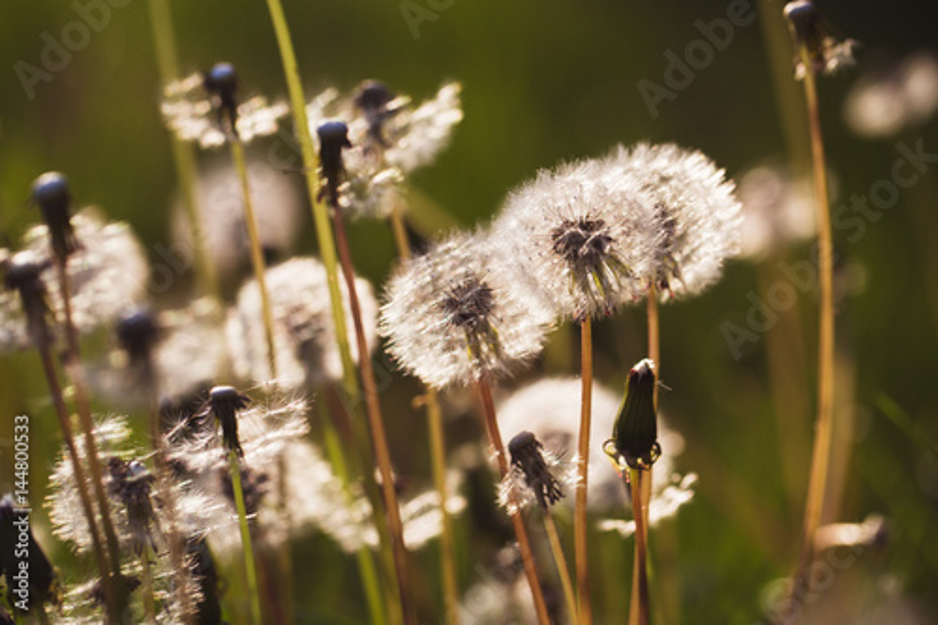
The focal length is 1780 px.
From the lens, the dandelion bud at column 638, row 419 is about 451 millimetres away.
In camera coordinates, the spot at pixel column 805, row 19 has a depth of 527 millimetres.
The camera sees the fluffy dandelion puffball at column 460, row 316 at a depth of 492 millimetres.
The spot at pixel column 289, row 336 is at a depth of 640 millimetres.
